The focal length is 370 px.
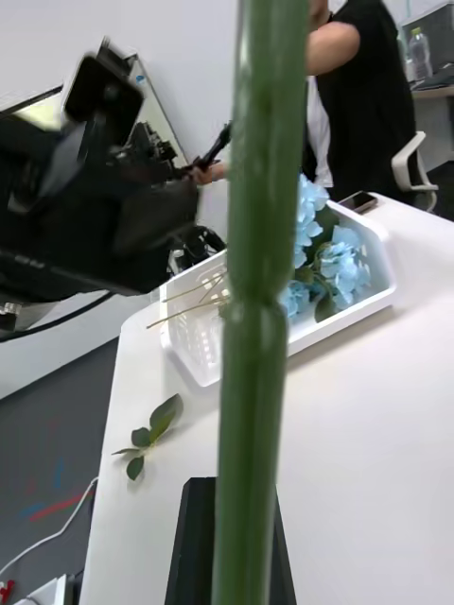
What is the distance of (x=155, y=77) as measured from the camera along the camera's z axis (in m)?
1.875

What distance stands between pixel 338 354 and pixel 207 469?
24.5cm

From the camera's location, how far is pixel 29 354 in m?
2.531

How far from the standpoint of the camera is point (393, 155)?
1.151 m

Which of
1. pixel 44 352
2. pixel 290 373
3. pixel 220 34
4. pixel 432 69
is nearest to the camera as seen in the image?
pixel 290 373

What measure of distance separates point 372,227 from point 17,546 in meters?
1.873

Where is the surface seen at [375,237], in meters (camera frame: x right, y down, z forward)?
(0.225, -0.097, 0.545)

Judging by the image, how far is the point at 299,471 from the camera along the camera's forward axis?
0.429m

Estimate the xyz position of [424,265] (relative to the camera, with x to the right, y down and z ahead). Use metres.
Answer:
(0.337, -0.064, 0.616)

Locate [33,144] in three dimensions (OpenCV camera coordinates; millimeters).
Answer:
(-94, -80, 184)

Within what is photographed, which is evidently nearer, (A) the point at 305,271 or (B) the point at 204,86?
(A) the point at 305,271

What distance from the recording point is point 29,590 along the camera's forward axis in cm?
136.1

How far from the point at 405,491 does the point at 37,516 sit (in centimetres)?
180.8

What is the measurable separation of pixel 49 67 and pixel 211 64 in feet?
2.597

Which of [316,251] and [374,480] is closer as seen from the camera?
[374,480]

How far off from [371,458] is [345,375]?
5.03 inches

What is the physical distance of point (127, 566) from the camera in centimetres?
43.1

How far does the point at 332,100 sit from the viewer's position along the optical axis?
1065 millimetres

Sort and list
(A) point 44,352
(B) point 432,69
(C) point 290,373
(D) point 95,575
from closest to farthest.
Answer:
1. (D) point 95,575
2. (C) point 290,373
3. (B) point 432,69
4. (A) point 44,352

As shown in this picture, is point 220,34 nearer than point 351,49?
No

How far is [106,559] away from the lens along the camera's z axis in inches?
17.79

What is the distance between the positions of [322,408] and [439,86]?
153.2 cm

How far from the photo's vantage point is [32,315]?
27.4cm
